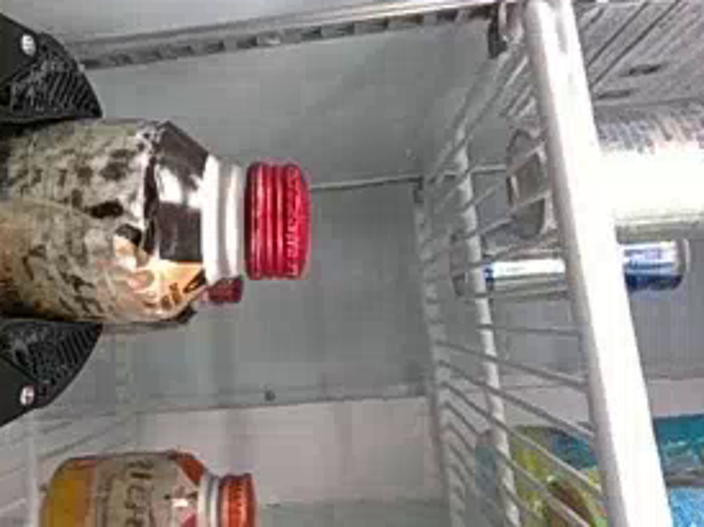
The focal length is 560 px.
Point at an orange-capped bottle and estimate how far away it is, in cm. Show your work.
Pixel: (140, 489)
Edges: (47, 489), (253, 489)
Span in pixels = 253 - 47 = 206 px
Actual span ~ 12.9 cm
Distance = focal length * actual span / span in pixels = 560 * 12.9 / 206 = 35.1 cm
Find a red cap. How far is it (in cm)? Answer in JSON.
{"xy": [237, 484], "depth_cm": 35.0}
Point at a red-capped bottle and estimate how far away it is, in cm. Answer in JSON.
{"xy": [75, 222], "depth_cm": 14.7}
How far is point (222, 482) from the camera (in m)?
0.351
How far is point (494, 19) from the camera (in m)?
0.227
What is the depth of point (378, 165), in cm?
45.3
